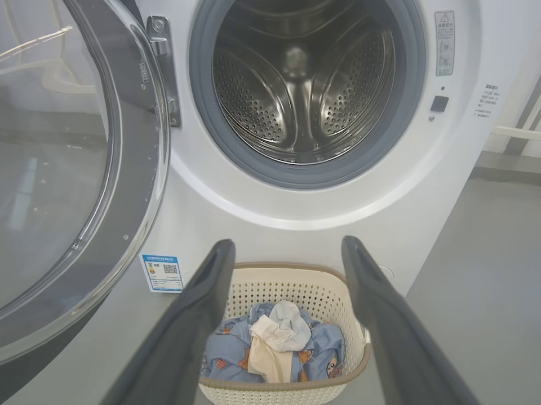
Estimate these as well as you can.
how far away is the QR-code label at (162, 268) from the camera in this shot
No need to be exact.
Looks like 524 mm.

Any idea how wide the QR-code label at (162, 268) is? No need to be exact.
The QR-code label at (162, 268): about 66 mm.

